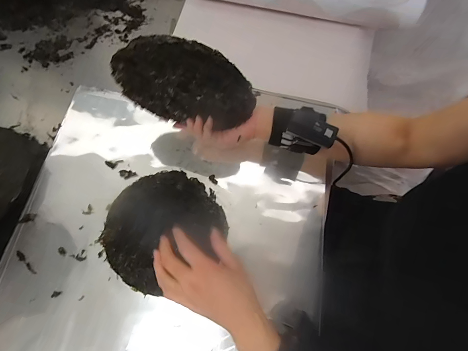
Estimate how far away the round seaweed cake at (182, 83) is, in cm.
37.4
